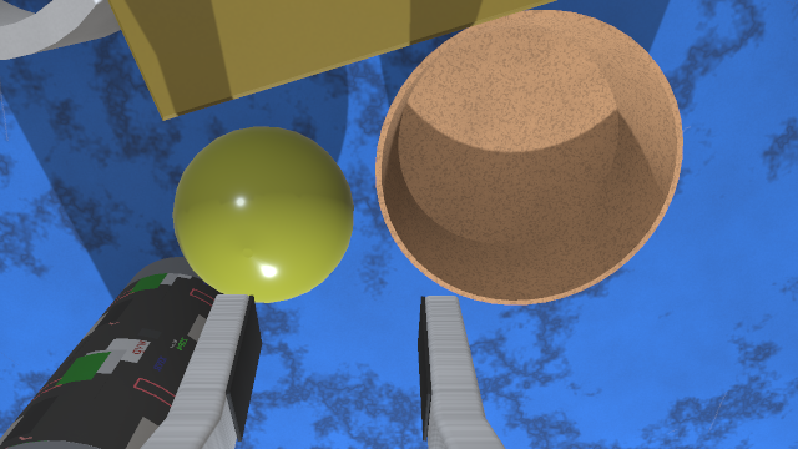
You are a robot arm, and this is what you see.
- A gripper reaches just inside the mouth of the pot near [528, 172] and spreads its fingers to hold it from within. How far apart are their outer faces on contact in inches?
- 3.8 inches
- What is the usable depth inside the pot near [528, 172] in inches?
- 1.4 inches
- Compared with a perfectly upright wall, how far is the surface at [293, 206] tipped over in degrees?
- 53 degrees
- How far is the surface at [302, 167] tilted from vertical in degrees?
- 27 degrees
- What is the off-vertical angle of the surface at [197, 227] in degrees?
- 54 degrees
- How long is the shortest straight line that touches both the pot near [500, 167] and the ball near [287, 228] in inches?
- 0.5 inches
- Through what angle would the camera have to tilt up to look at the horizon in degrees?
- 67 degrees
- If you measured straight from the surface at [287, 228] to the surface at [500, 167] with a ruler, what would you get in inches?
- 3.6 inches
